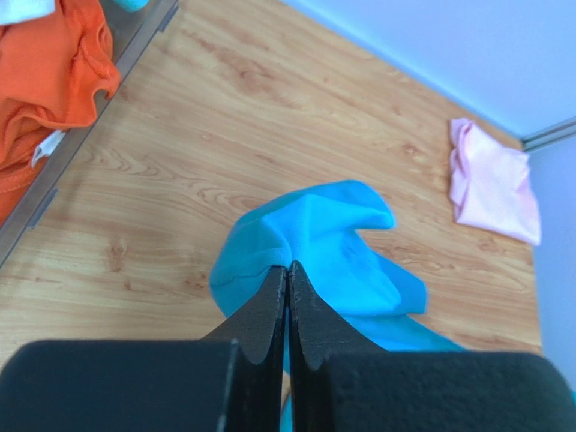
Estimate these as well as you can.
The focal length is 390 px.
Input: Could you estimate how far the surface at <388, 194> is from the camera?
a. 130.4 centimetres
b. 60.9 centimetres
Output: b.
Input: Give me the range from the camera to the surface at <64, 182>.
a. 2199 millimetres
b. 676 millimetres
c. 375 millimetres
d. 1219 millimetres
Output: c.
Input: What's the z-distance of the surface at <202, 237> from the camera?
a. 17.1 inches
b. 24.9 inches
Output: a.
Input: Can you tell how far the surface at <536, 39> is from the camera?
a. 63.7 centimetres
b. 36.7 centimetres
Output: a.
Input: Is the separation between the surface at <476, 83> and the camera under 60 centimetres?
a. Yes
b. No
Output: b.
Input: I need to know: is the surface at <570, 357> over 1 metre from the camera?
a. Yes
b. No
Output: b.
